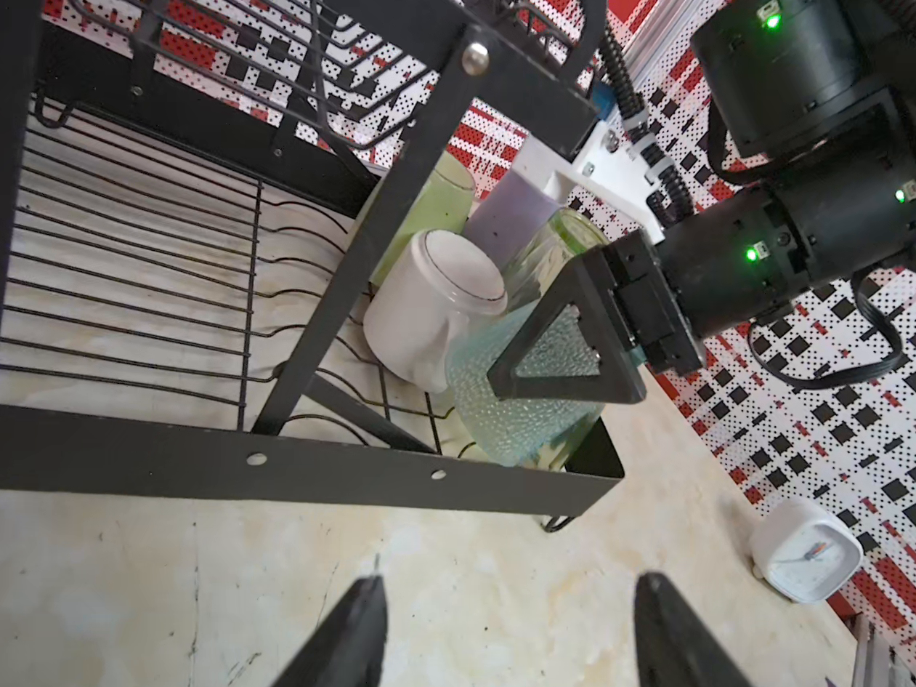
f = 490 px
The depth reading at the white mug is 32.5 centimetres.
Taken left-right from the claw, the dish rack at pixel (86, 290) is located 23.3 centimetres left.
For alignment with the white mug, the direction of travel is left.
